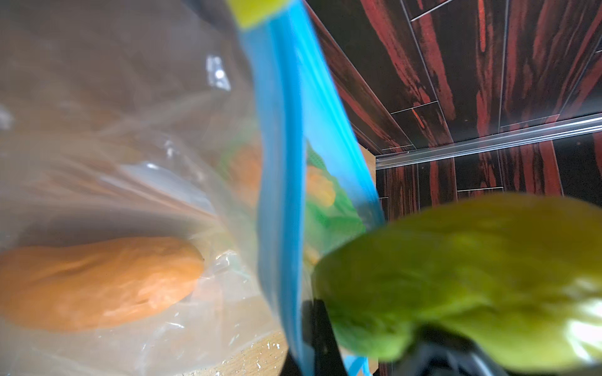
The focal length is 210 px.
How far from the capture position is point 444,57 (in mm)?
375

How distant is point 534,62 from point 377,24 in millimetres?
299

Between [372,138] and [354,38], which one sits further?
[372,138]

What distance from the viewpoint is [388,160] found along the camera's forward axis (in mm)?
819

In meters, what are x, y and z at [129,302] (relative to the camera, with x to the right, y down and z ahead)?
(-0.132, 0.076, 0.154)

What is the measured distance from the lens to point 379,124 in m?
0.617

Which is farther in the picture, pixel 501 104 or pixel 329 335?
pixel 501 104

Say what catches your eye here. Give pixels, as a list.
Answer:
- yellow-green mango [472,276]
- orange mango [97,283]

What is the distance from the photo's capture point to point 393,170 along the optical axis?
0.823 m

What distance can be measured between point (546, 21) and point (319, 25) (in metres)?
0.328

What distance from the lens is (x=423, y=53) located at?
0.370 meters

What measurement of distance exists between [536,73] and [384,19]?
1.069 ft

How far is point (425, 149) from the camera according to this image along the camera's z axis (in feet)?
2.431

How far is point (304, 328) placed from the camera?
75 mm

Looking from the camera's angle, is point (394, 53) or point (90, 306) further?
point (394, 53)

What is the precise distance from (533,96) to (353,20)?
1.456ft

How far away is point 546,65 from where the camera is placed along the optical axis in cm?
37.8

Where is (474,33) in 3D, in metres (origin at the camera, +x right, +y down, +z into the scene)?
(0.258, -0.231, 0.329)
